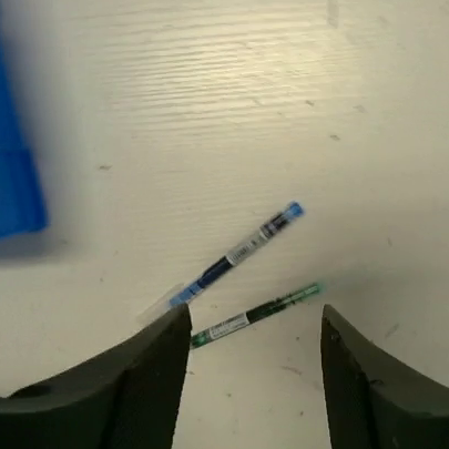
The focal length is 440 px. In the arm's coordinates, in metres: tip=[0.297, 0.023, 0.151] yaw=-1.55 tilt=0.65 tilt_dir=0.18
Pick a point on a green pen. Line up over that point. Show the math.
Green pen: at (278, 303)
Where the gripper would land: (290, 239)
Error right in the picture ≈ -0.007 m
Error up in the picture ≈ -0.044 m
Picture right, in the arm's axes = (cos(yaw), sin(yaw)) = (cos(-1.55), sin(-1.55)) = (0.021, -1.000)
Picture up, in the arm's axes = (-sin(yaw), cos(yaw)) = (1.000, 0.021)
Move = error right × picture right + error up × picture up = -0.007 × (0.021, -1.000) + (-0.044) × (1.000, 0.021) = (-0.044, 0.006) m
Goal = tip + move = (0.297, 0.023) + (-0.044, 0.006) = (0.253, 0.029) m
Length of the move = √((-0.044)² + 0.006²) = 0.044 m
Lined up before the move (within 0.02 m)? 0.044 ≥ 0.02, so no
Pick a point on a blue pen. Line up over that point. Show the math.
Blue pen: at (233, 256)
Where the gripper would land: (290, 239)
Error right in the picture ≈ -0.037 m
Error up in the picture ≈ -0.012 m
Picture right, in the arm's axes = (cos(yaw), sin(yaw)) = (cos(-1.55), sin(-1.55)) = (0.021, -1.000)
Picture up, in the arm's axes = (-sin(yaw), cos(yaw)) = (1.000, 0.021)
Move = error right × picture right + error up × picture up = -0.037 × (0.021, -1.000) + (-0.012) × (1.000, 0.021) = (-0.013, 0.037) m
Goal = tip + move = (0.297, 0.023) + (-0.013, 0.037) = (0.284, 0.060) m
Length of the move = √((-0.013)² + 0.037²) = 0.039 m
Lined up before the move (within 0.02 m)? 0.039 ≥ 0.02, so no
